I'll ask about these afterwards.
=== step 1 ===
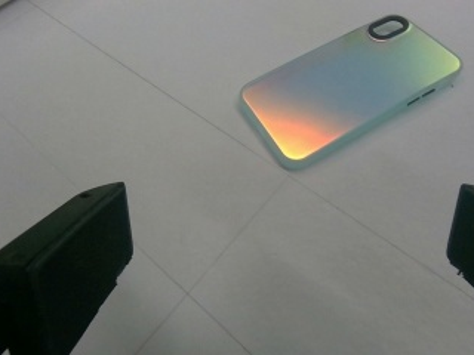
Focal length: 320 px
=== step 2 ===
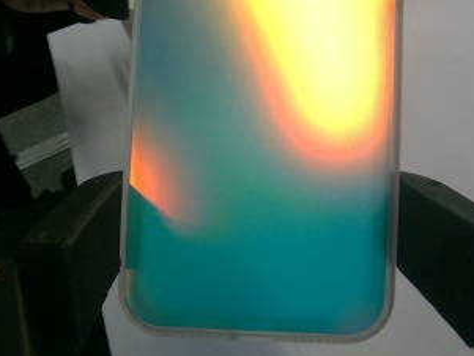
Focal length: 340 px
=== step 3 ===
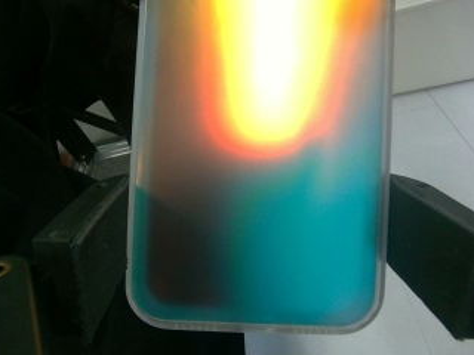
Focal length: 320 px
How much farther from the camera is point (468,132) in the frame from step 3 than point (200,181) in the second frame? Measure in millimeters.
202

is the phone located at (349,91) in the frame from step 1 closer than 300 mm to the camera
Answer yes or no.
Yes

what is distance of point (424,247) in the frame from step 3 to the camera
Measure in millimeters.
77

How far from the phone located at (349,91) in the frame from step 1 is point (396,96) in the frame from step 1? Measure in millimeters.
32

